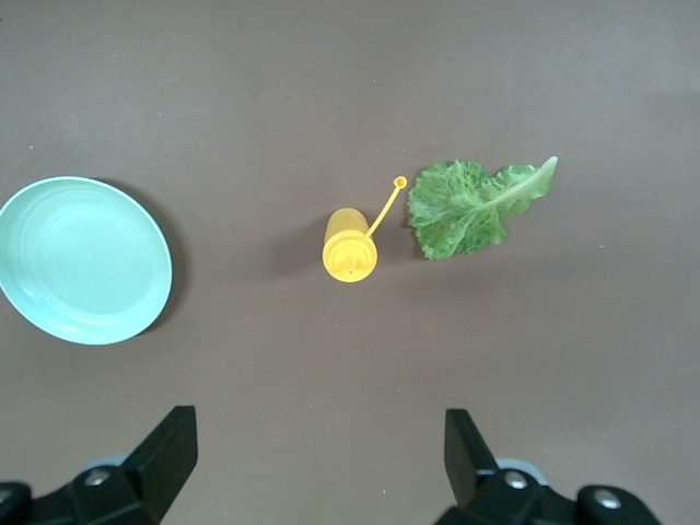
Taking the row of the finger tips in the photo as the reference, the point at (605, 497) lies below it.
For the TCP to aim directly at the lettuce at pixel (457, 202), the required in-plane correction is 133 mm to the right and 92 mm up.
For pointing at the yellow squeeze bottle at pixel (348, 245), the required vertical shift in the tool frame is up.
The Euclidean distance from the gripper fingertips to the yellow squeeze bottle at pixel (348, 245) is 210 mm.
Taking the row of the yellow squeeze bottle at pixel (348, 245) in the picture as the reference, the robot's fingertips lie below it.
